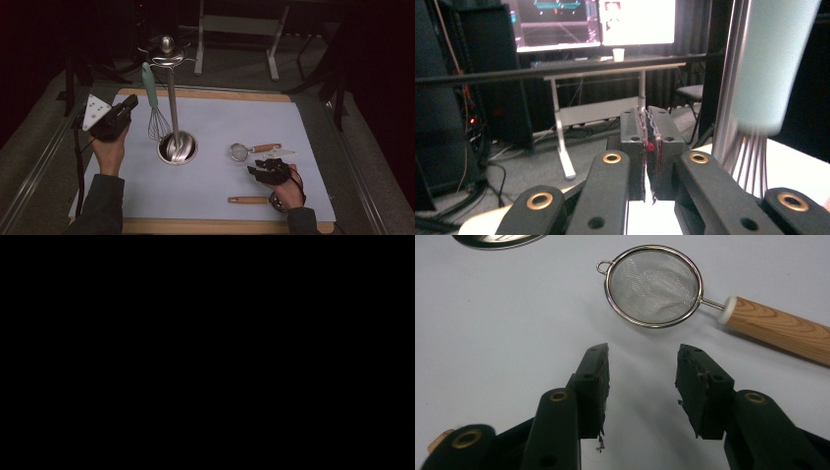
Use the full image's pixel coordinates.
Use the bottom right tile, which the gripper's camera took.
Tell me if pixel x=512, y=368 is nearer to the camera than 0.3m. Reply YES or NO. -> YES
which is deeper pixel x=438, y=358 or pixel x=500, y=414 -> Farther: pixel x=438, y=358
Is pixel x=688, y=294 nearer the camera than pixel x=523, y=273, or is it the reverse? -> Pixel x=688, y=294 is closest.
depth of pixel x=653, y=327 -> The depth is 0.142m.
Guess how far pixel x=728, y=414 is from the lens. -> 0.072m or so.
